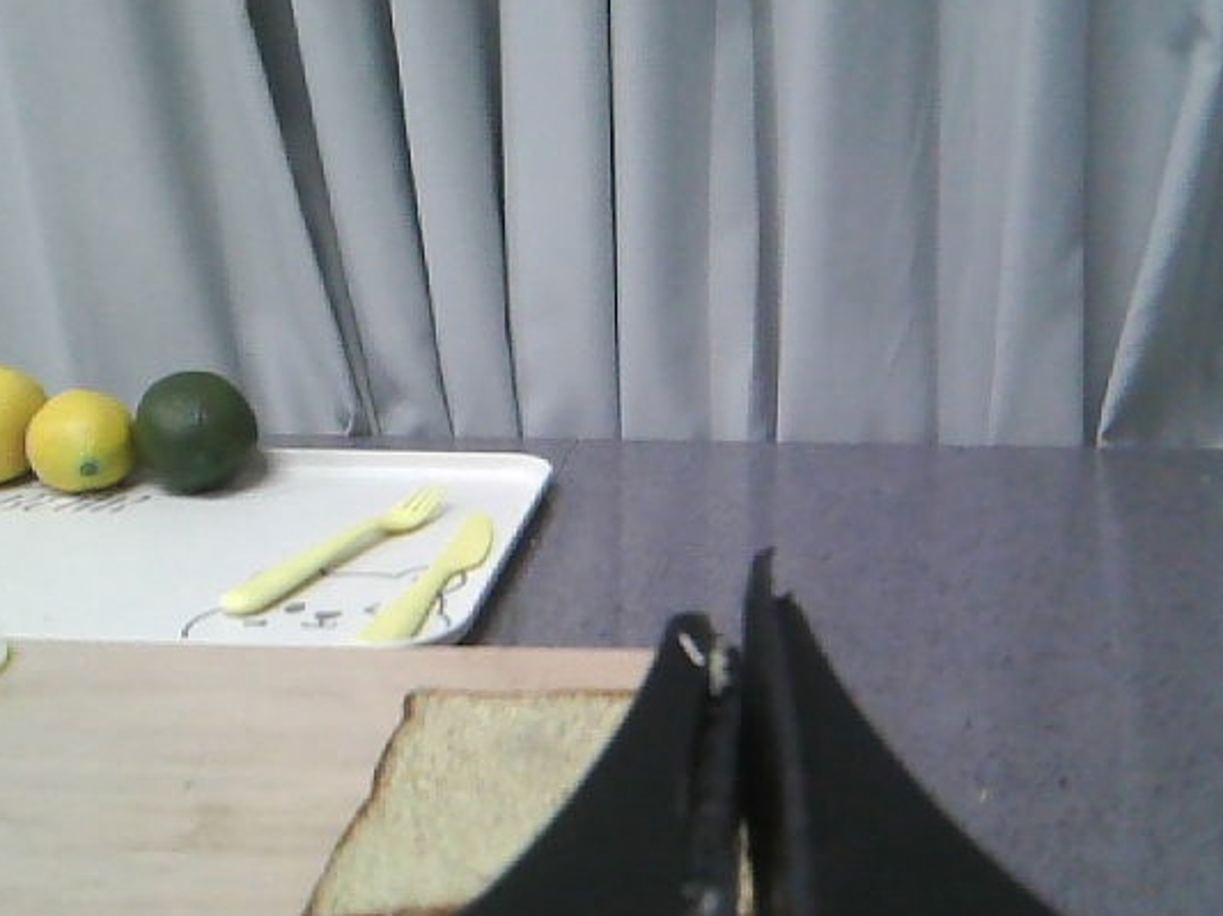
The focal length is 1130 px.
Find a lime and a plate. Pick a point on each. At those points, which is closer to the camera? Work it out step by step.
Lime: pixel (196, 418), depth ≈ 65.4 cm
Plate: pixel (129, 563), depth ≈ 57.5 cm
Comparison: 57.5 < 65.4
Closer to the camera: plate
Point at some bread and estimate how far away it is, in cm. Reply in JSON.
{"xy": [476, 770], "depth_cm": 37.0}
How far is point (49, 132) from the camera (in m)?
0.757
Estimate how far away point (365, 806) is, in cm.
33.6
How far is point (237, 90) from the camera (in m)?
0.745
